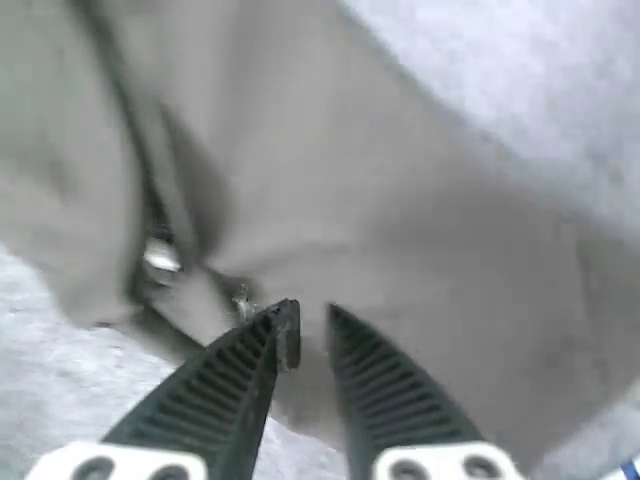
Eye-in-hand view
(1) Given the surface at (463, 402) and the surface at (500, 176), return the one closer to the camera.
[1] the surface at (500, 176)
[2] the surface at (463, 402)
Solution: 1
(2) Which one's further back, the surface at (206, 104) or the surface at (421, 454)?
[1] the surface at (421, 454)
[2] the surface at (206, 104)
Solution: 2
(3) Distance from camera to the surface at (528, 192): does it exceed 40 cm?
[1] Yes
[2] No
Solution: 2
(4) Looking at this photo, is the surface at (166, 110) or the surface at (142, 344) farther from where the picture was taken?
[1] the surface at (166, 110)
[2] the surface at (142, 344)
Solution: 2
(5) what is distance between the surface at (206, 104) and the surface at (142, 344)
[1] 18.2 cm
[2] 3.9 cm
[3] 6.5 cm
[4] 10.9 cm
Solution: 4
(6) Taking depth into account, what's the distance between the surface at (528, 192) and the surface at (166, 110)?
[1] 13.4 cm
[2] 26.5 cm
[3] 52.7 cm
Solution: 1
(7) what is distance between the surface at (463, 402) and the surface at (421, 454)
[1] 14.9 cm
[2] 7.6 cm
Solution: 1
